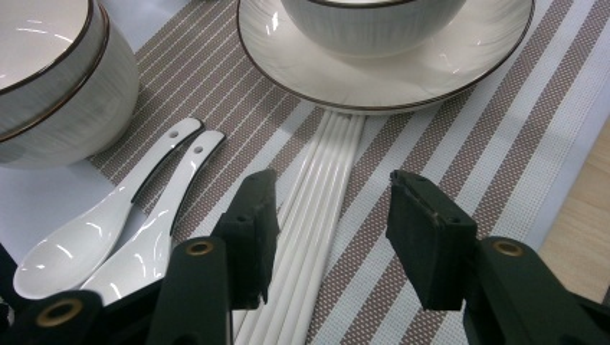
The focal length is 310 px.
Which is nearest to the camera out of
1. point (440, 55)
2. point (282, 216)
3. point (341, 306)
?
point (341, 306)

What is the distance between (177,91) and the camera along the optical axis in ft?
0.767

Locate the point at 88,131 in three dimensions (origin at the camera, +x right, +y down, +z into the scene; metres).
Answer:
(-0.122, -0.023, 0.176)

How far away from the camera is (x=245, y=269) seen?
7.4 centimetres

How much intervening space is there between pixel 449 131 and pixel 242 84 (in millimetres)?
144

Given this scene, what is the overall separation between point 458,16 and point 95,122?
23.9cm

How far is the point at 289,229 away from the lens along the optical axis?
0.575ft

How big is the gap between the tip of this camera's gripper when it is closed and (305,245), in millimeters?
68

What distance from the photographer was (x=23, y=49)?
19.7 centimetres

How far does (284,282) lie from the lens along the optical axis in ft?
0.540

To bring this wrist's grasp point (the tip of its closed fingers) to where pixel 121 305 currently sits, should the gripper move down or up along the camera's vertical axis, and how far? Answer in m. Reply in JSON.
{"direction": "down", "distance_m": 0.019}

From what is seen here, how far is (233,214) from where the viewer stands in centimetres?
7.6

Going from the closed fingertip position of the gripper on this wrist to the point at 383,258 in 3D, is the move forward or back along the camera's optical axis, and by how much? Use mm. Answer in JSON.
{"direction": "forward", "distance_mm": 53}

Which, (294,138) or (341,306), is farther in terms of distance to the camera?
(294,138)

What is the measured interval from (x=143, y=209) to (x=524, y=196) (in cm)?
22.3

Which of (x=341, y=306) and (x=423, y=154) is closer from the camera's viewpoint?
(x=341, y=306)

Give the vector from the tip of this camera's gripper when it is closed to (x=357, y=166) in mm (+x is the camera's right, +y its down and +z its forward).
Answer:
(23, -10, 76)

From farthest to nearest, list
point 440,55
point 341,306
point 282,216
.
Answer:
point 440,55, point 282,216, point 341,306

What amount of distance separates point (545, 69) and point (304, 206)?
17.6 centimetres

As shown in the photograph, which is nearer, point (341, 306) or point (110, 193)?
point (341, 306)

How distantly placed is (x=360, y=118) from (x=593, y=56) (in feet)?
0.500

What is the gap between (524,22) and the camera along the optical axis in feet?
0.569

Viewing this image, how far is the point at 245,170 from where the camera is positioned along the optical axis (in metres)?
0.198

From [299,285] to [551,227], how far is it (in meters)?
0.145

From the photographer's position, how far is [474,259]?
6.9cm

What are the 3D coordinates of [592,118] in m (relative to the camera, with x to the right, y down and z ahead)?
(0.167, -0.031, 0.181)

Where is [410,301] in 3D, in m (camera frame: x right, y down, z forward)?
(0.053, 0.064, 0.155)
